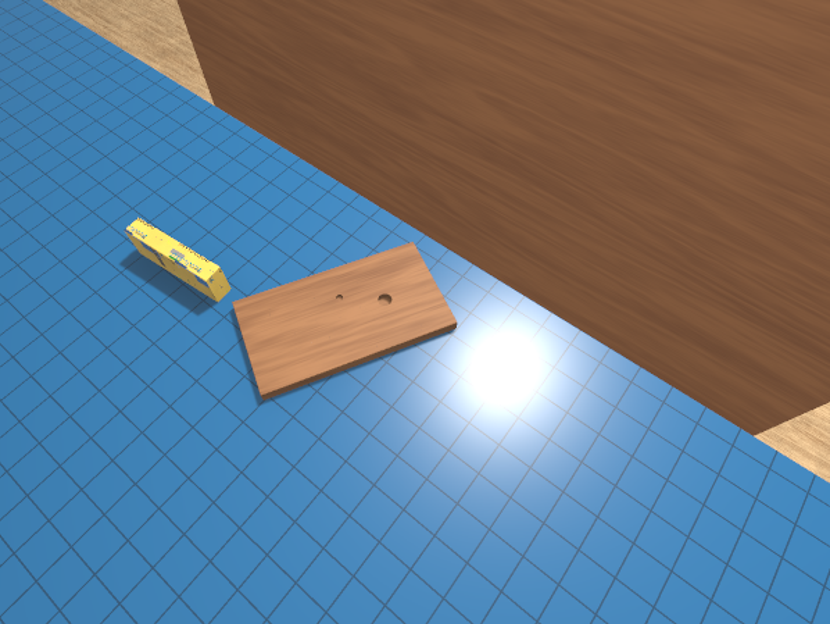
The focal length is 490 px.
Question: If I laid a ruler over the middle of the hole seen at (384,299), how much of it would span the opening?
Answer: 0.015m

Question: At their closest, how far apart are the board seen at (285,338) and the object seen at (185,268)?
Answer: 0.021m

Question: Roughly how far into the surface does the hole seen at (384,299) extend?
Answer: 0.008m

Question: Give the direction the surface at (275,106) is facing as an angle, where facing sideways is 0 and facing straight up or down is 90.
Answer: 0 degrees

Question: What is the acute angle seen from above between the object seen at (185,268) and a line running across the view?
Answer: 32 degrees

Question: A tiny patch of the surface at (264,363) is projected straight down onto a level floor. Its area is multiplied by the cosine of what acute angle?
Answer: 0 degrees

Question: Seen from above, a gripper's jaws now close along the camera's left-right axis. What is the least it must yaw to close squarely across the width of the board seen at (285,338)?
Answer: 62 degrees

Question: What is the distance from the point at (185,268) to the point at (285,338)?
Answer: 0.131m

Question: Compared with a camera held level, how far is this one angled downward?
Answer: 59 degrees

